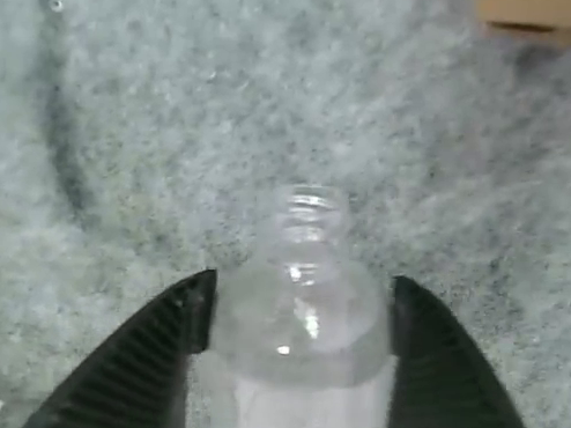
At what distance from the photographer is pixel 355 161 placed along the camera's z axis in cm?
13.3

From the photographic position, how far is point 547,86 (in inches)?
5.13

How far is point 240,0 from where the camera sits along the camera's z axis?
0.116 metres

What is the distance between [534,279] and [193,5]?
0.391 ft

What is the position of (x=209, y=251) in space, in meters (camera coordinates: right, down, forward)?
(-0.020, 0.010, 0.134)

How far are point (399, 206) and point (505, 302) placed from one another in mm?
47

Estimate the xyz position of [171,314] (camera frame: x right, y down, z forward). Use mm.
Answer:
(-25, 22, 116)

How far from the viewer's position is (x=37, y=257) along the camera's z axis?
0.430 feet

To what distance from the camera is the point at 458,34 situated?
124 mm

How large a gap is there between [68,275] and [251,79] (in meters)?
0.068

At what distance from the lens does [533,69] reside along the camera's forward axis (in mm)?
129

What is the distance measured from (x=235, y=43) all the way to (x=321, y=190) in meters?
0.042

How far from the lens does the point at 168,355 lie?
106 millimetres

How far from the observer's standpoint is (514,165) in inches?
5.40

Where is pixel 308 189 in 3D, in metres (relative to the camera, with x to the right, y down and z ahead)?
(0.006, -0.006, 0.133)

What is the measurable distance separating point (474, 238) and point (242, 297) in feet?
0.219

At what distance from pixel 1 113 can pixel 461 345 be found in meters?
0.112

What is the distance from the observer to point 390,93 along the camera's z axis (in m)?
0.128
